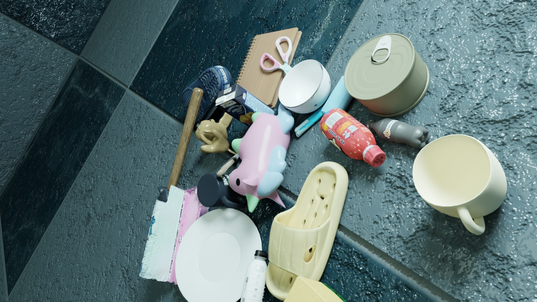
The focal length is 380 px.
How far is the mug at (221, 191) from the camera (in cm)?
83.1
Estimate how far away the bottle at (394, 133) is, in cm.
63.9
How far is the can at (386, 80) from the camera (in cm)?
67.1
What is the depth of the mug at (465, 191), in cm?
49.8
